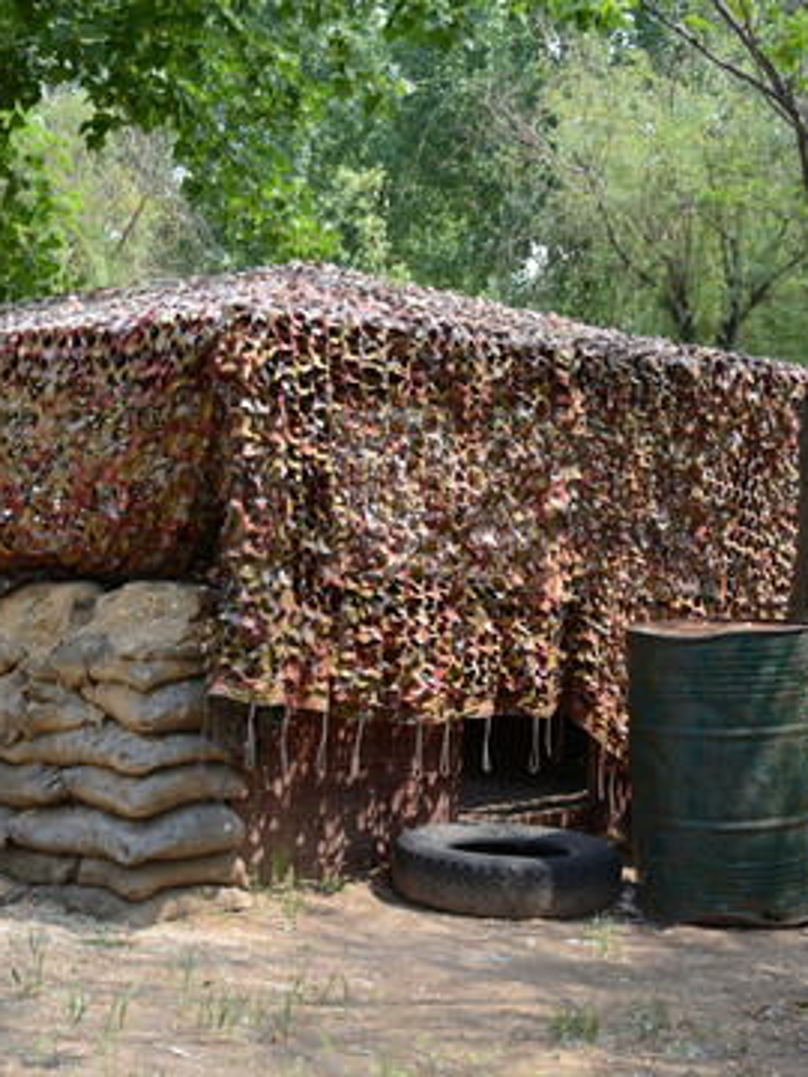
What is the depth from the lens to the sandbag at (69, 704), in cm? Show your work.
Edge pixels: (26, 715), (105, 715)
Physical size parallel to the image plane ~ 33.4 cm
Apparent size = 105 - 26 = 79 px
Focal length ~ 1590 px
Depth = focal length * physical size / apparent size = 1590 * 33.4 / 79 = 672.2 cm
